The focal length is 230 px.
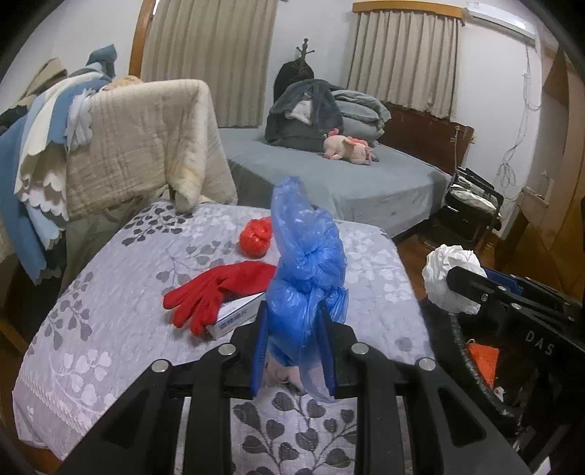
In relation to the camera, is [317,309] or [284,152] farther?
[284,152]

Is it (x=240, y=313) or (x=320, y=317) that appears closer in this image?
(x=320, y=317)

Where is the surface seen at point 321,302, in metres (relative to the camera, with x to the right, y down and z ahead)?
(0.016, 0.028, 0.116)

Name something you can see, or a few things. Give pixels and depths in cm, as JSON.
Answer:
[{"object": "red glove", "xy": [216, 288], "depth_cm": 22.8}, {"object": "cloth-draped chair", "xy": [146, 139], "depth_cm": 37.6}, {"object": "crumpled blue plastic bag", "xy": [307, 263], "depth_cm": 11.8}, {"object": "pink plush toy", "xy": [347, 145], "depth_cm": 117.4}, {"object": "red crumpled bag", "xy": [255, 238], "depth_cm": 34.8}, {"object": "grey bed", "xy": [329, 164], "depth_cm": 109.0}]

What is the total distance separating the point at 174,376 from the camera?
65mm

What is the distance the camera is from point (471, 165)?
164.9 centimetres

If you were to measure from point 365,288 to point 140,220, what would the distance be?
0.464 meters

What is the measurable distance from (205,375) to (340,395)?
4.7 centimetres

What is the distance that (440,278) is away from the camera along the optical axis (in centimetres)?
14.4

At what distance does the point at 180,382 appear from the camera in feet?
0.204

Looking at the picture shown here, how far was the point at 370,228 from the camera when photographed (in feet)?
1.581

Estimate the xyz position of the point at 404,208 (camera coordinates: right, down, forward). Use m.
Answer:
(0.645, -0.232, 1.148)

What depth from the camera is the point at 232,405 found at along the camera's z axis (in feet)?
0.574

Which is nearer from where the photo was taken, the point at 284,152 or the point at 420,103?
the point at 284,152

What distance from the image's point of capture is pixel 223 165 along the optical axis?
0.590m

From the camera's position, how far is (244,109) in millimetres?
2251

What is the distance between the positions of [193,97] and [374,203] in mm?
791

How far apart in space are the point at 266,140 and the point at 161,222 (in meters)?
1.250
